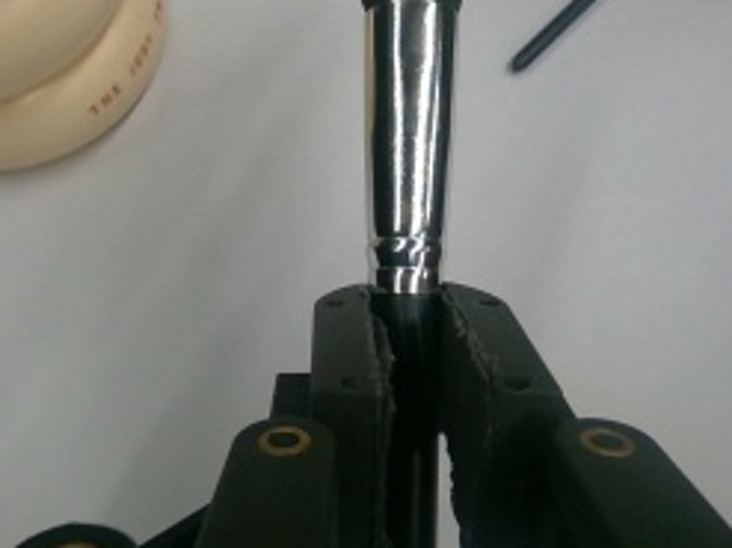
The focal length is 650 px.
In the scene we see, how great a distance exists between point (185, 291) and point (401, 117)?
0.13 meters

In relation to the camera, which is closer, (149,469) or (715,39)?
(149,469)

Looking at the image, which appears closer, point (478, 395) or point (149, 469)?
point (478, 395)

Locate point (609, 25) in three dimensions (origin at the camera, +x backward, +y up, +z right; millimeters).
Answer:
(-233, 88, 86)

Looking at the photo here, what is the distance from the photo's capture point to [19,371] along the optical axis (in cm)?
19.0

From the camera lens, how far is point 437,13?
0.09 metres

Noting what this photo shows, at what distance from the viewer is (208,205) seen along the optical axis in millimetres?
209

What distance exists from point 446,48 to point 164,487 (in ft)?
0.48

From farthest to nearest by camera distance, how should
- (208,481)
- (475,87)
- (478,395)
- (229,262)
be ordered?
(475,87)
(229,262)
(208,481)
(478,395)

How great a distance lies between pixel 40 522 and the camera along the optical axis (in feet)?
0.58

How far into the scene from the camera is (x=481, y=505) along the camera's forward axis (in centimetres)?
7.3

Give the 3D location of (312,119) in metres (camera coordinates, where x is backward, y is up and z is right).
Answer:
(-0.219, 0.052, -0.018)

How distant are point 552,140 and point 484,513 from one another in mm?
169

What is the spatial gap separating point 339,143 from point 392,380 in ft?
0.46

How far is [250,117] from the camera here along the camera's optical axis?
219 mm

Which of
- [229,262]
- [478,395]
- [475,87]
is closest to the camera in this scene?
[478,395]

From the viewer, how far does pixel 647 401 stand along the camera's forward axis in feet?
0.63

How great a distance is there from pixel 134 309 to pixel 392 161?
0.14 metres

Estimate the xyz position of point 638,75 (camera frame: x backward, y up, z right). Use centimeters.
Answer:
(-22.7, 6.9, 9.4)

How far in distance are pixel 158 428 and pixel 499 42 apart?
0.17m

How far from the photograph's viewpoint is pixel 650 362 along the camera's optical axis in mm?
196

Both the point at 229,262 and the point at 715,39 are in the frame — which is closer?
the point at 229,262

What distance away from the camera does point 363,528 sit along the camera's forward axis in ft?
0.25
